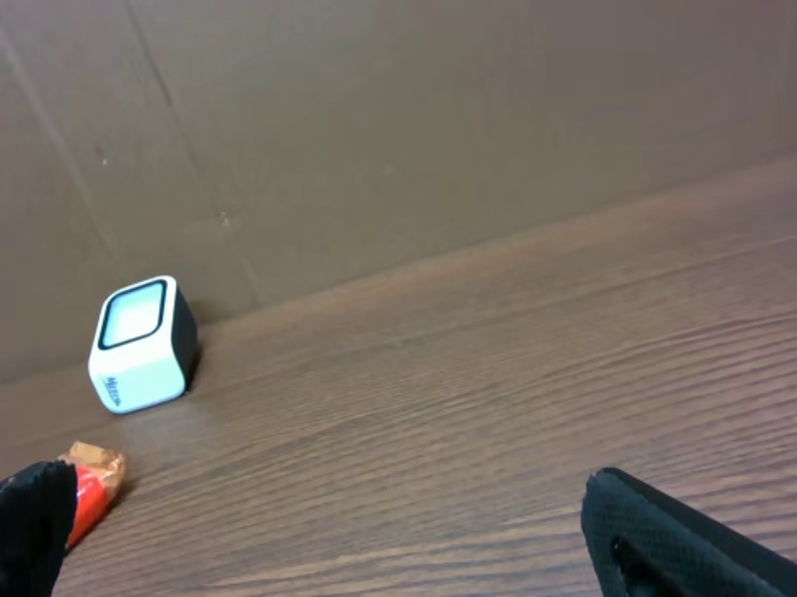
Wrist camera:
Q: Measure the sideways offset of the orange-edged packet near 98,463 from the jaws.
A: 19.0 cm to the left.
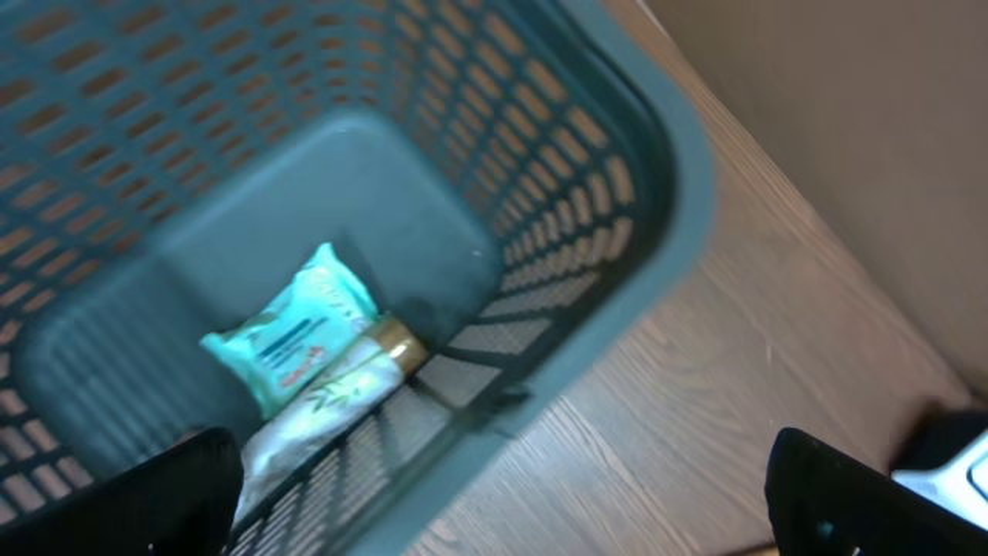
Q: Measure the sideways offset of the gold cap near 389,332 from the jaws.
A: 8.6 cm to the left.
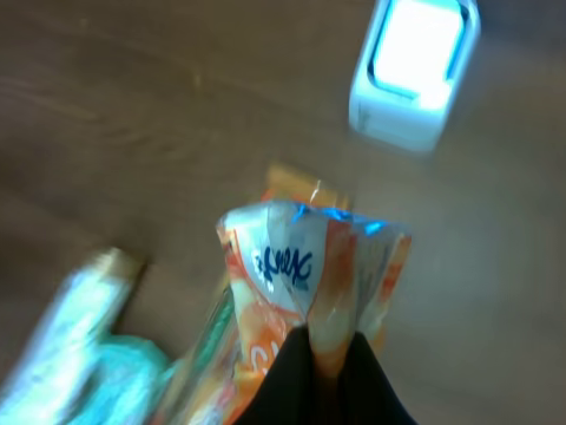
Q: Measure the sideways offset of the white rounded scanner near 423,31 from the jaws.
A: 7.6 cm to the right.
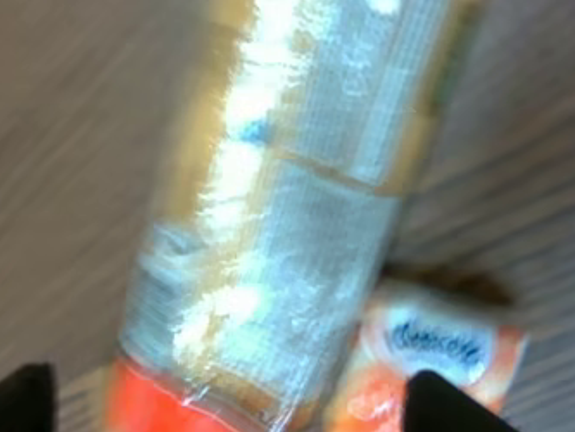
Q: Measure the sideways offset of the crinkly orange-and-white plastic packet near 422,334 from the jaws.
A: 6.3 cm to the right.
